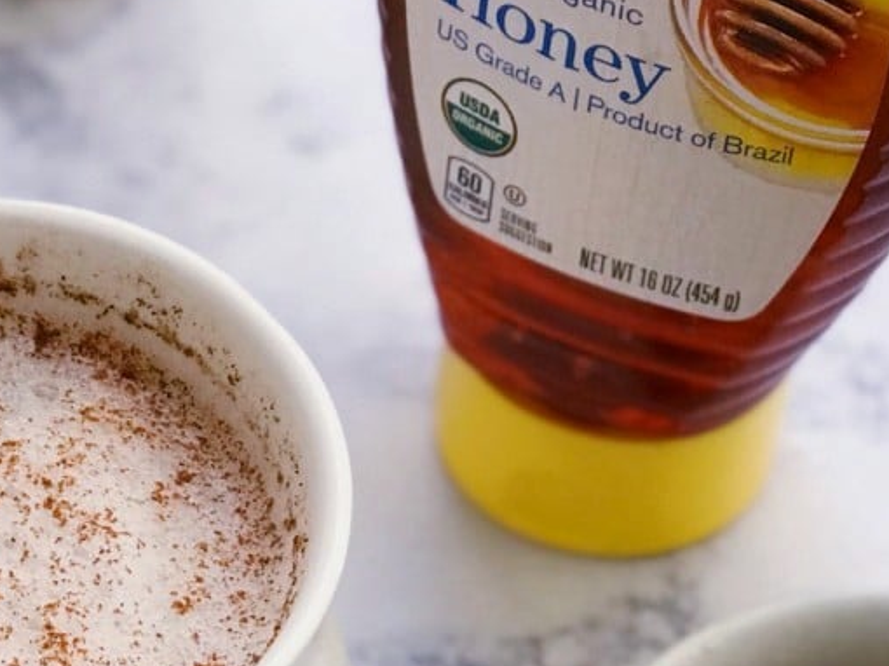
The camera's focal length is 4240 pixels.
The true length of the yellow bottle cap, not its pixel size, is 4.3cm.
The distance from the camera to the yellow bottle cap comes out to 56.1cm.
